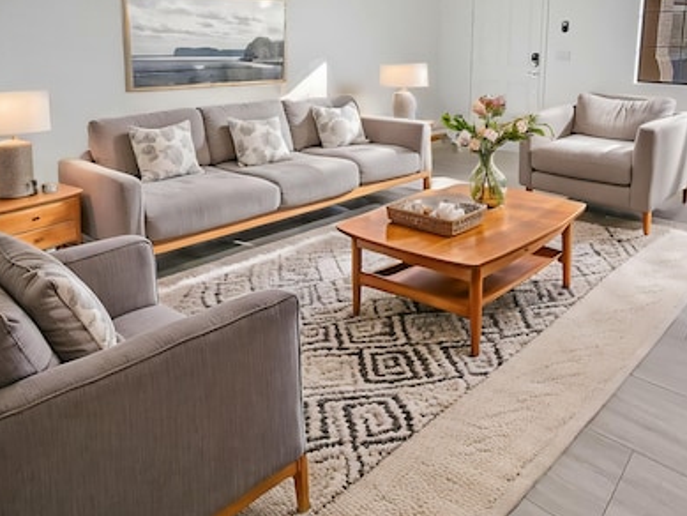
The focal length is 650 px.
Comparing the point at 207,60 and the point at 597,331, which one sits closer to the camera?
the point at 597,331

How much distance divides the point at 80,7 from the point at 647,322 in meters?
3.78

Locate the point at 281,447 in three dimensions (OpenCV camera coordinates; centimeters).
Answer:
(-16, 50, 179)

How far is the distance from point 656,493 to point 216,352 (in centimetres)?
137

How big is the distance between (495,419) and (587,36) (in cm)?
514

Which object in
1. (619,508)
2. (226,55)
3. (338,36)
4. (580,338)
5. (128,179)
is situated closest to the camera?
(619,508)

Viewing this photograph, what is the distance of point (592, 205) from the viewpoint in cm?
486

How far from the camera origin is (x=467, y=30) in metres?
7.14

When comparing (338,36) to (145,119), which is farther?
(338,36)

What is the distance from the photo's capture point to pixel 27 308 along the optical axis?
5.02 feet

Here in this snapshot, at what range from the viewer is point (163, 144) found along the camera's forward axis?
4.09 m

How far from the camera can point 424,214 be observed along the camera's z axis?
3.06 metres

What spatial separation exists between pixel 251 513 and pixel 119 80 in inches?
135

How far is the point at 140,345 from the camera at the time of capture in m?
1.45

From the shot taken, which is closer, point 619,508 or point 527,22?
point 619,508

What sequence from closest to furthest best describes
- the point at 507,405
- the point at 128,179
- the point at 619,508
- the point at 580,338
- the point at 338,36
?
the point at 619,508
the point at 507,405
the point at 580,338
the point at 128,179
the point at 338,36

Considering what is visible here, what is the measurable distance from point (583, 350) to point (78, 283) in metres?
2.06

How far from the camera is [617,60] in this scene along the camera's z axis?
6106 millimetres

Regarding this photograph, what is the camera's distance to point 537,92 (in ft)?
22.2

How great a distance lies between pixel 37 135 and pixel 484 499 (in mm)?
3485

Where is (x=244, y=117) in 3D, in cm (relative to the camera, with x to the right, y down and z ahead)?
(-73, -104, 477)

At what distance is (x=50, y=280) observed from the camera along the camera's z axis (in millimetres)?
1536

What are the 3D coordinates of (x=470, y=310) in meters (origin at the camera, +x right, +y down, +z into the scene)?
(0.53, 0.21, 2.75)
